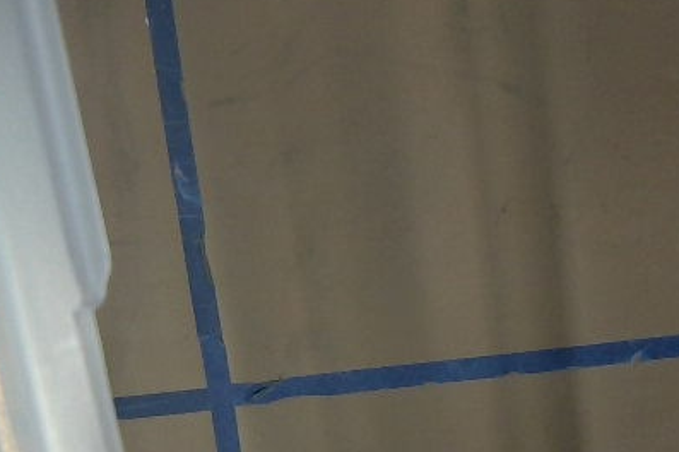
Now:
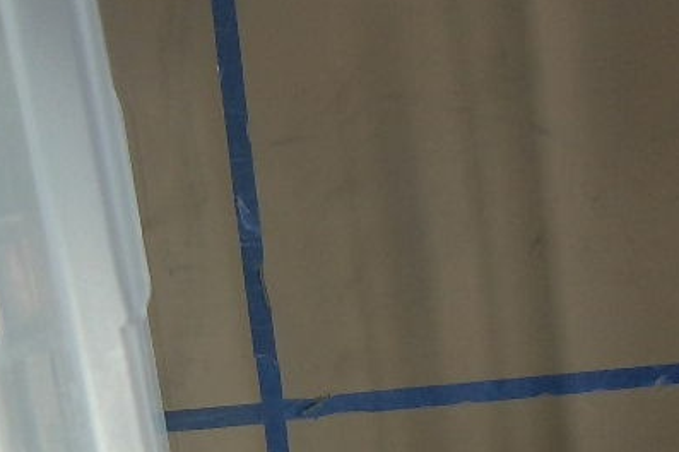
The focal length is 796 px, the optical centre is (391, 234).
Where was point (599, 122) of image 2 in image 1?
[570, 78]
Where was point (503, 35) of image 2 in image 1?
out of view
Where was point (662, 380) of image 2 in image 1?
[638, 356]
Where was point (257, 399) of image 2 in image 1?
[202, 384]
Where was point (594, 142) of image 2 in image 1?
[565, 100]
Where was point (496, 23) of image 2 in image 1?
out of view
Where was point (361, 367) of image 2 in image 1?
[315, 347]
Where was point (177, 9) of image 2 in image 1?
out of view
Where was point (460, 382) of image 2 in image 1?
[423, 362]
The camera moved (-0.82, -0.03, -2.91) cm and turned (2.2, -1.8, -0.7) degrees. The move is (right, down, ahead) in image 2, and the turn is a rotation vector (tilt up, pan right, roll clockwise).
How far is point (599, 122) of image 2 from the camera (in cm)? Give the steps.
In image 1: (570, 78)
Lens distortion: small
With the camera's turn undone = (570, 78) rotated by (-2.2, 1.8, 0.7) degrees = (597, 111)
Disparity in y = 111 - 122 = -11 px
Pixels from centre = 111 - 234 = -123 px
Depth = (focal length * move down - pixels from centre * move ahead) / disparity = (796 * (-0.03) - (-123) * (-2.91)) / (-11) = (-23.88 - 357.93) / (-11) = -381.81 / (-11) = 34.7 cm
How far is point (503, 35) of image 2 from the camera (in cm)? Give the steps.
In image 1: out of view, so can't triangulate
Estimated depth ≈ 33.4 cm
